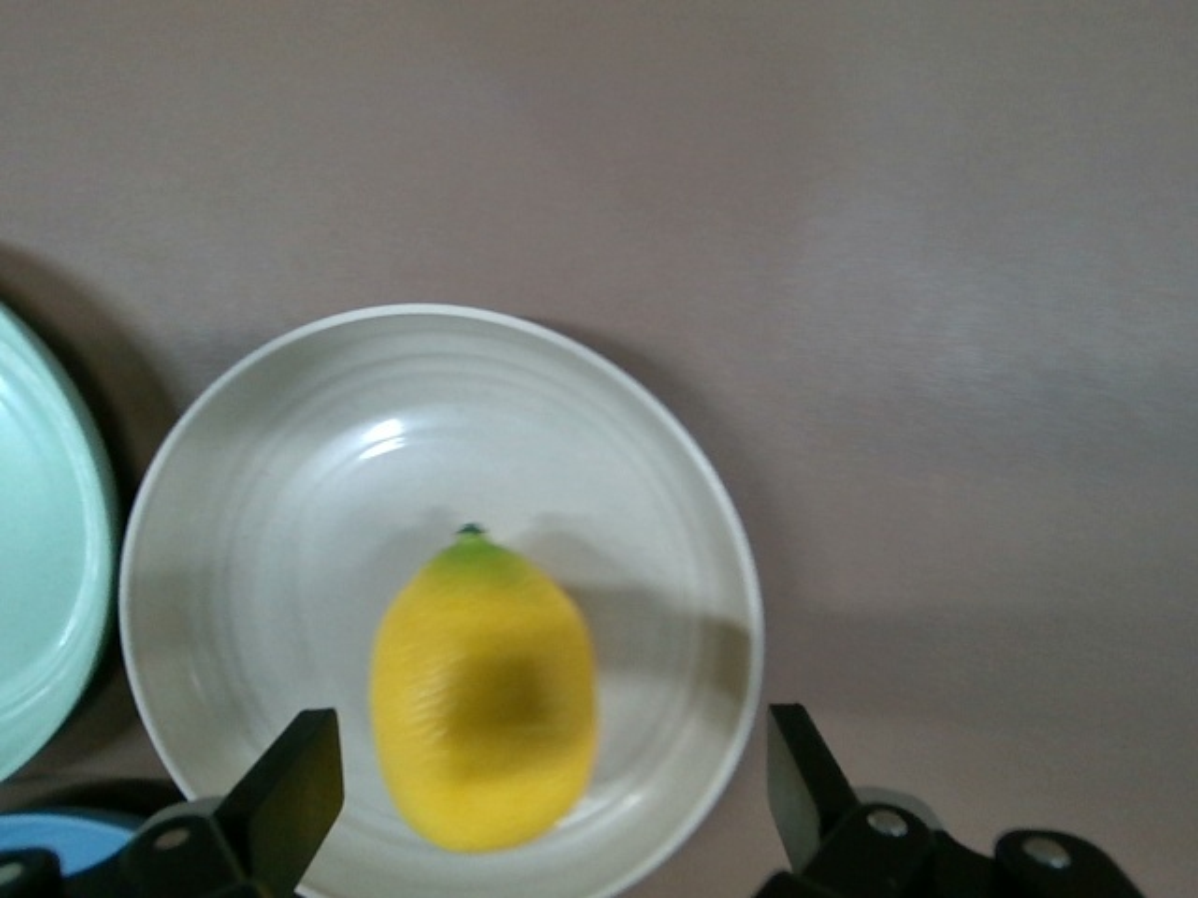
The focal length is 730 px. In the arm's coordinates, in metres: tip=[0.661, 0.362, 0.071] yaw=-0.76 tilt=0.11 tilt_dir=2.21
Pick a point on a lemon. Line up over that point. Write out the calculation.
Lemon: at (483, 659)
Spot straight below the gripper: (567, 682)
Gap right in the image ≈ -0.020 m
Gap up in the image ≈ 0.008 m
Image right, in the arm's axes = (cos(yaw), sin(yaw)) = (cos(-0.76), sin(-0.76)) = (0.725, -0.689)
Image up, in the arm's axes = (-sin(yaw), cos(yaw)) = (0.689, 0.725)
Move = gap right · image right + gap up · image up = -0.020 · (0.725, -0.689) + 0.008 · (0.689, 0.725) = (-0.009, 0.020) m
New position = tip + move = (0.661, 0.362) + (-0.009, 0.020) = (0.652, 0.382) m
Distance to move = √((-0.009)² + 0.020²) = 0.022 m
Lined up before the move (within 0.02 m)? 0.022 ≥ 0.02, so no
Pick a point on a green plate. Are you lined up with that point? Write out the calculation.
Green plate: at (57, 472)
Spot straight below the gripper: (567, 682)
Gap right in the image ≈ -0.179 m
Gap up in the image ≈ 0.046 m
Image right, in the arm's axes = (cos(yaw), sin(yaw)) = (cos(-0.76), sin(-0.76)) = (0.725, -0.689)
Image up, in the arm's axes = (-sin(yaw), cos(yaw)) = (0.689, 0.725)
Move = gap right · image right + gap up · image up = -0.179 · (0.725, -0.689) + 0.046 · (0.689, 0.725) = (-0.098, 0.157) m
New position = tip + move = (0.661, 0.362) + (-0.098, 0.157) = (0.563, 0.519) m
Distance to move = √((-0.098)² + 0.157²) = 0.185 m
Lined up (within 0.02 m)? 0.185 ≥ 0.02, so no
